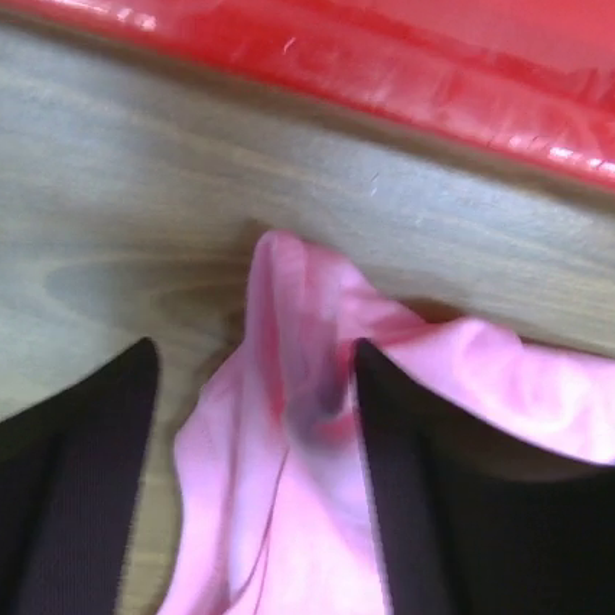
Is the pink cloth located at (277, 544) inside 0.06 m of the manipulator's finger tips? True or false? Answer: False.
